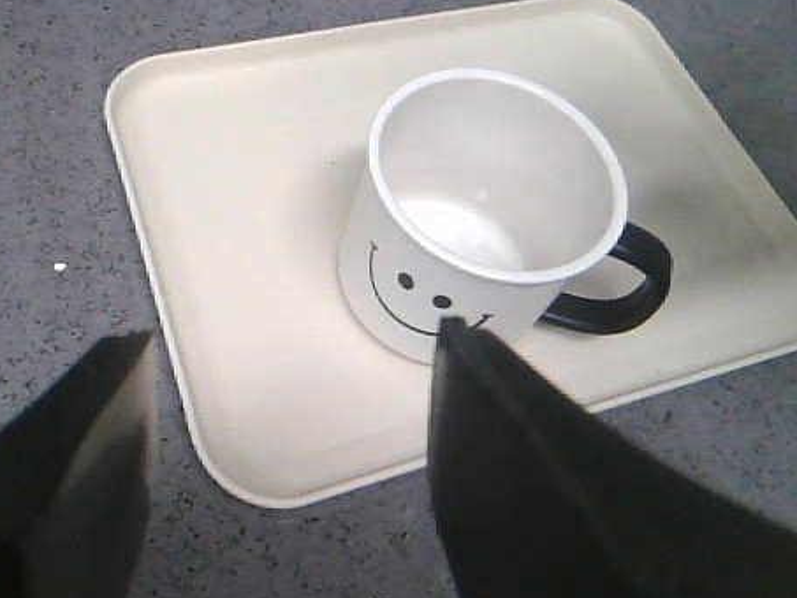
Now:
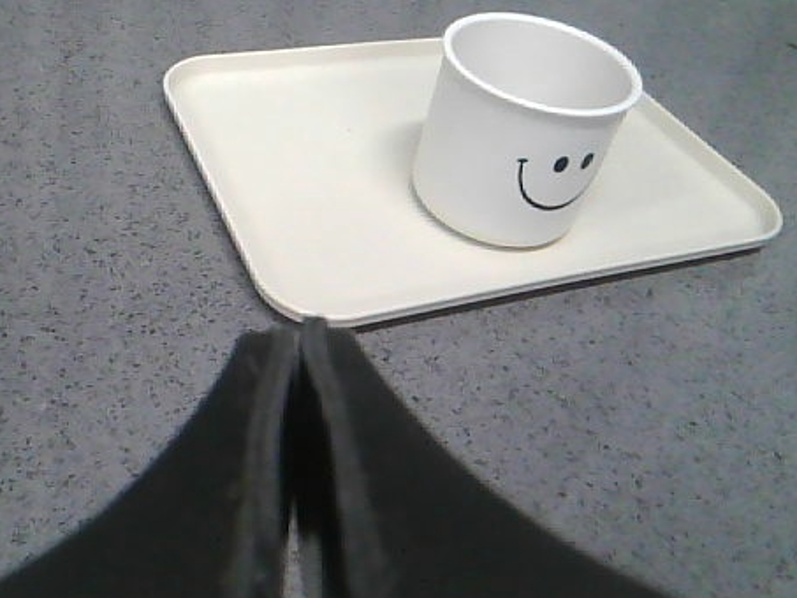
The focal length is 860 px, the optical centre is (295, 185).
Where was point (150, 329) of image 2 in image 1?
hidden
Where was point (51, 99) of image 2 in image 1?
out of view
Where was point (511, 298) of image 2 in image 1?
hidden
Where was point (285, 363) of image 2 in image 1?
on the gripper
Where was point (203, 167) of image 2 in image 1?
[144, 251]
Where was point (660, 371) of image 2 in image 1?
hidden
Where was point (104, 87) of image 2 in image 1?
[35, 98]
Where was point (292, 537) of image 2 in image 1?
out of view
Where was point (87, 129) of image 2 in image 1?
[9, 172]
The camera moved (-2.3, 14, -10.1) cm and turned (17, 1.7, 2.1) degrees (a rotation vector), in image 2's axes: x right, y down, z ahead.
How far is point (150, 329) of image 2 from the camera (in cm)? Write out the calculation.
Match in image 1: hidden, so can't triangulate
Depth: about 35.8 cm
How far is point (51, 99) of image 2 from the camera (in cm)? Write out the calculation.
Match in image 1: out of view, so can't triangulate
Depth: about 47.8 cm
